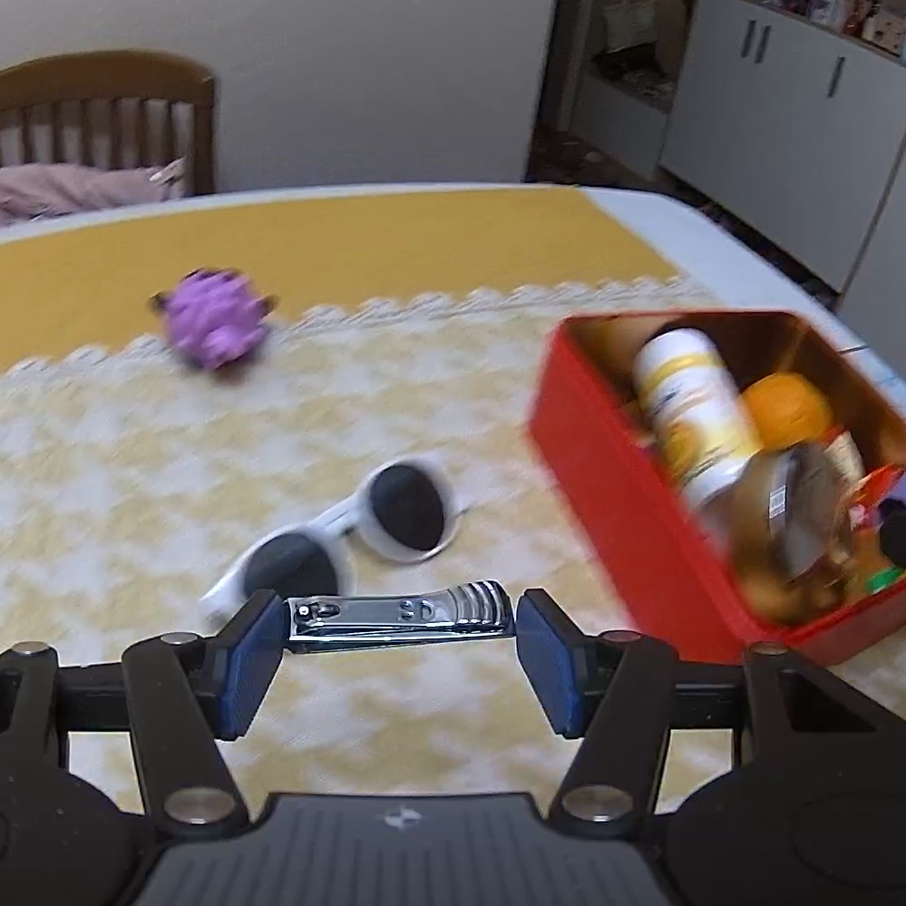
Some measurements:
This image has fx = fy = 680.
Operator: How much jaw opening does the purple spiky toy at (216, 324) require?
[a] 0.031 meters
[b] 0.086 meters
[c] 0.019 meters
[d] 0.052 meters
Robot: d
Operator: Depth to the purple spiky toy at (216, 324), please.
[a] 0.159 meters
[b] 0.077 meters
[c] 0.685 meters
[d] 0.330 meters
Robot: d
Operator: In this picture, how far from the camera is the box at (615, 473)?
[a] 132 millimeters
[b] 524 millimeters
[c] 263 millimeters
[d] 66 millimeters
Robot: c
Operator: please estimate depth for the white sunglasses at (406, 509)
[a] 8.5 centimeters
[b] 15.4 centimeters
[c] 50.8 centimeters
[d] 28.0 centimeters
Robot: d
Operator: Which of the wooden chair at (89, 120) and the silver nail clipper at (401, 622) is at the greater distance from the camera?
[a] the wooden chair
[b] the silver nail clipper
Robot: a
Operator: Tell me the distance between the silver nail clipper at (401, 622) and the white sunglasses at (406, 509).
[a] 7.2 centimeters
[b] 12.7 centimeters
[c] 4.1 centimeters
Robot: b
